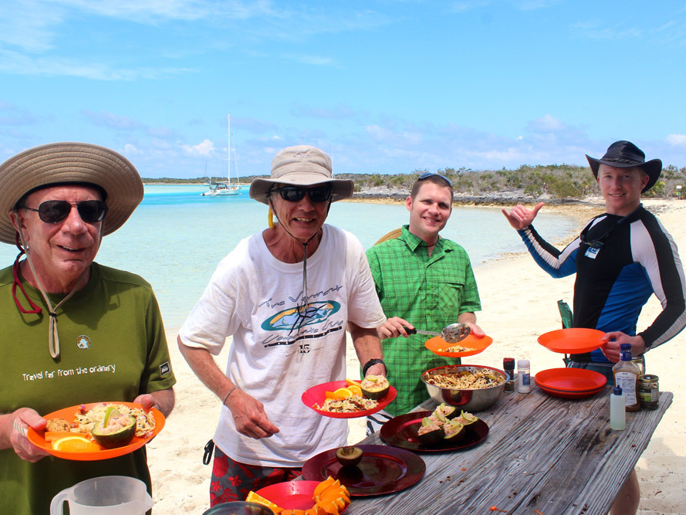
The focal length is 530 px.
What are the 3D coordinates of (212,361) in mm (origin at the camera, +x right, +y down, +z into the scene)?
(-620, 495, 2518)

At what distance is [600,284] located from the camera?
3.54 m

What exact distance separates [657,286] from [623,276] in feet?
0.69

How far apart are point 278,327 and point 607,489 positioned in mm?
1544

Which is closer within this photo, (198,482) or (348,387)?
(348,387)

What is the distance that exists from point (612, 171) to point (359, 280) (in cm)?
198

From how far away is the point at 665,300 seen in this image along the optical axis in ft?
10.8

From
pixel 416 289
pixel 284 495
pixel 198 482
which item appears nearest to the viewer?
pixel 284 495

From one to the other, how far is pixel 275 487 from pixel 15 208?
1561mm

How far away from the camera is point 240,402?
230cm

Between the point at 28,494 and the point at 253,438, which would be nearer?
the point at 28,494

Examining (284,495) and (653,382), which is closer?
(284,495)

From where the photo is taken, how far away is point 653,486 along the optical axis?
14.4 ft

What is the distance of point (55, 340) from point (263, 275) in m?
0.94

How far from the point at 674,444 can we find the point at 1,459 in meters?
5.41

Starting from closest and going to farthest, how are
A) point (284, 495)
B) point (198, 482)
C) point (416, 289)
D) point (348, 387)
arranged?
point (284, 495), point (348, 387), point (416, 289), point (198, 482)

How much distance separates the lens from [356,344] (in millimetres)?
3022

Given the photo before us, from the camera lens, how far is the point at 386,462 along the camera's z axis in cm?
232

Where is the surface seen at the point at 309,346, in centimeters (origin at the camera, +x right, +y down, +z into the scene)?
(-16, 44, 263)

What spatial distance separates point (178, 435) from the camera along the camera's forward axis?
549 centimetres

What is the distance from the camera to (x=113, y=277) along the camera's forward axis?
7.71 feet

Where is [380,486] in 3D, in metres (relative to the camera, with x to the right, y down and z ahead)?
(0.15, 0.90, 2.10)

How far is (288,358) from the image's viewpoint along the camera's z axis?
2576 mm
